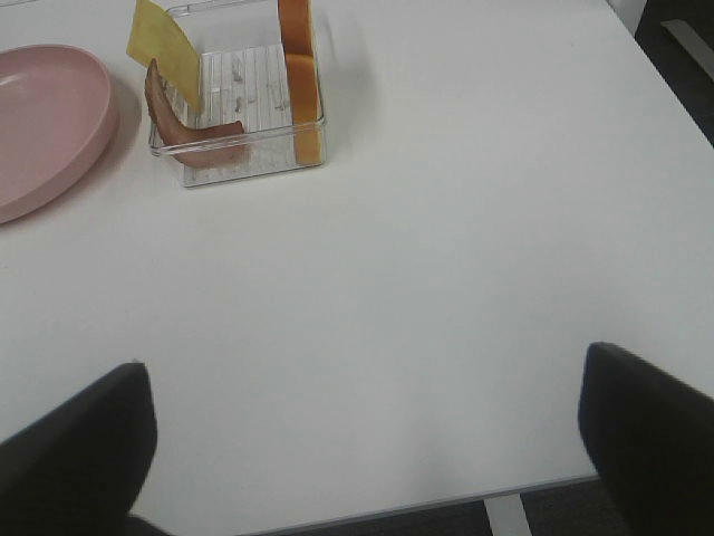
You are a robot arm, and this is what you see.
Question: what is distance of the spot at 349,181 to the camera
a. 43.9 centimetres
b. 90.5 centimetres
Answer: a.

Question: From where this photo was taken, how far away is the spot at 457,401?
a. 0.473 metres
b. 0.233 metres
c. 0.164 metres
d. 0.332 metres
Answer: d.

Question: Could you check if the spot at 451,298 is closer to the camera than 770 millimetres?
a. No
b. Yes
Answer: b.

